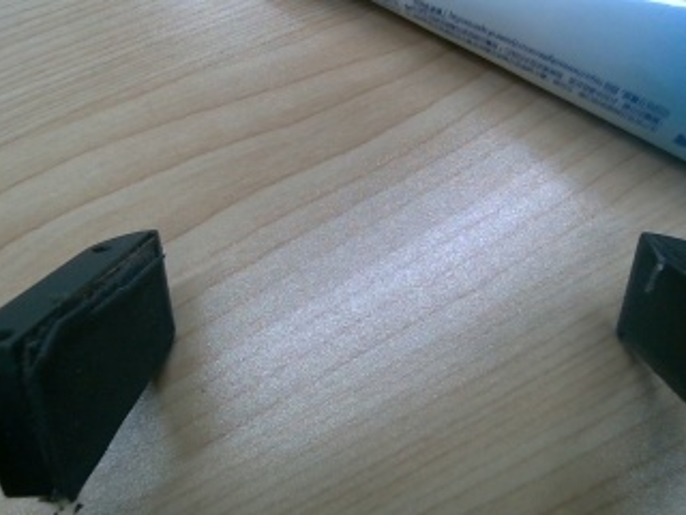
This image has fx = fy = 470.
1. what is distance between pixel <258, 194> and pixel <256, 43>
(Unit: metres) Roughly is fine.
0.05 m
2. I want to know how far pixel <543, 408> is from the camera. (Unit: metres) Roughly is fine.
0.09 m
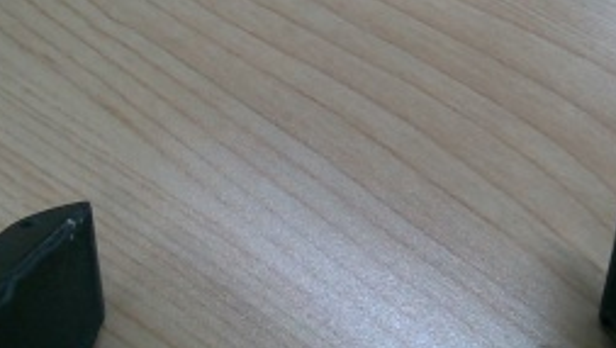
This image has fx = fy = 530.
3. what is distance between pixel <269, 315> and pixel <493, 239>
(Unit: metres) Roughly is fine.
0.05 m
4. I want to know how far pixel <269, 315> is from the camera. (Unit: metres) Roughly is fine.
0.10 m
